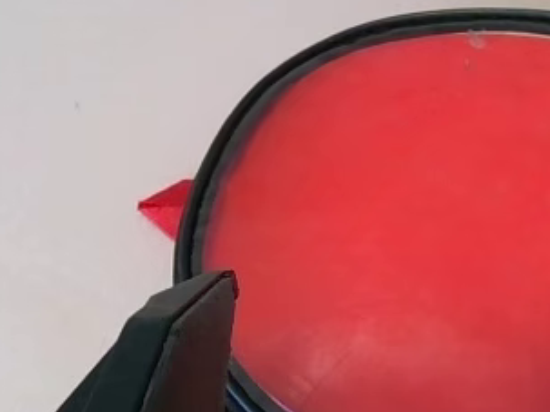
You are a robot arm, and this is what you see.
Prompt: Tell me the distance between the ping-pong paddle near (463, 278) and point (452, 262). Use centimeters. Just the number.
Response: 0.5

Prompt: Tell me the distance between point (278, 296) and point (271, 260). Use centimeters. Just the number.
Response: 1.0

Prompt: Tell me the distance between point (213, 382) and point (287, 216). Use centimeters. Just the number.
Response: 9.1

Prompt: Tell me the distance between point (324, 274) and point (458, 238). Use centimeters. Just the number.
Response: 3.6

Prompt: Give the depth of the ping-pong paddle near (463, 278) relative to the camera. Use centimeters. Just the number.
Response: 17.8

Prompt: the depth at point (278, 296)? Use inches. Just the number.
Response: 7.4

